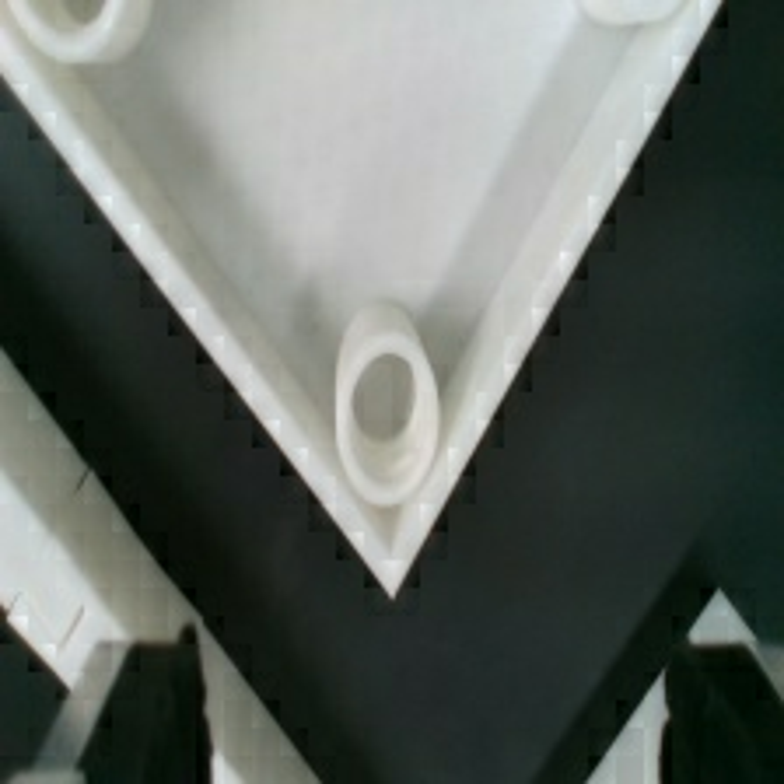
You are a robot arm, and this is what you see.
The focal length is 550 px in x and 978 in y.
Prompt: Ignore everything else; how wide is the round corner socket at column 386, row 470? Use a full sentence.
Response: The round corner socket at column 386, row 470 measures 3.2 cm across.

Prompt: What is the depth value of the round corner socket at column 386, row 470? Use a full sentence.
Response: The distance between the lens and the round corner socket at column 386, row 470 is 18.5 cm.

